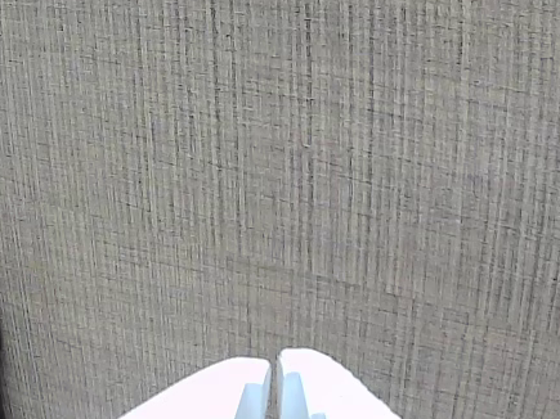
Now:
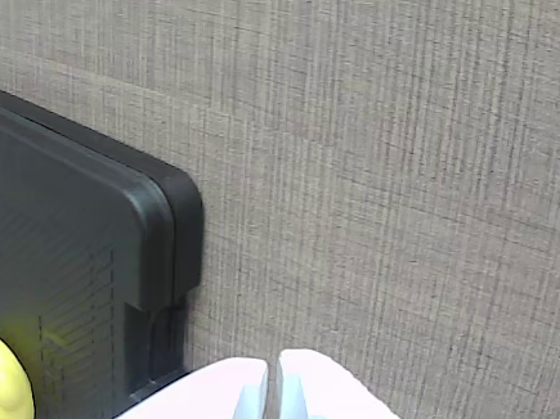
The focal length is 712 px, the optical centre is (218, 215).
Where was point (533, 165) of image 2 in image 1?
[263, 210]
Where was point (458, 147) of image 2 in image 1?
[189, 200]
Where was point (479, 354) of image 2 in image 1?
hidden
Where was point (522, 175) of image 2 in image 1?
[254, 221]
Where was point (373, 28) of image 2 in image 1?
[96, 96]
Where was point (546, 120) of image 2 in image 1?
[269, 163]
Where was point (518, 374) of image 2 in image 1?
hidden
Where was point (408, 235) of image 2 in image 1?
[161, 289]
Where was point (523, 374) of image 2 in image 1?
hidden
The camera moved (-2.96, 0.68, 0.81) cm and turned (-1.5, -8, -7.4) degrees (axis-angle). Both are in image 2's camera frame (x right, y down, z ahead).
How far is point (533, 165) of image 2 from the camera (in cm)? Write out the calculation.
Match in image 1: (263, 210)
Lens distortion: too large to triangulate
Depth ≈ 11.1 cm
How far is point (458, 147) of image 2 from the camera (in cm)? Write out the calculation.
Match in image 1: (189, 200)
Lens distortion: too large to triangulate
Depth ≈ 12.0 cm
